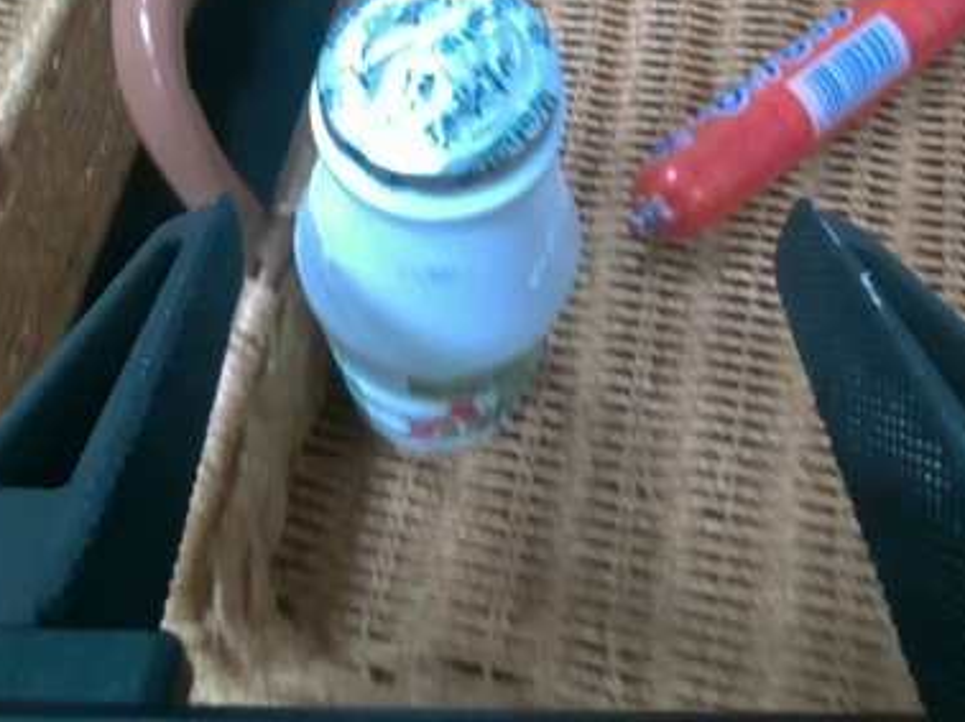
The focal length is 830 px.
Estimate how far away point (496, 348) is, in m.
0.14
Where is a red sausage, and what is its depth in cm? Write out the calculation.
Location: (836, 59)
Edge pixels: (816, 26), (875, 104)
Size in pixels = √((875 − 816)² + (104 − 26)²) = 98 px
Actual size ≈ 2.9 cm
Distance = focal length × actual size / size in pixels = 830 × 2.9 / 98 = 24.6 cm
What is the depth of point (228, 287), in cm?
12.1
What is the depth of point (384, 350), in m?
0.14
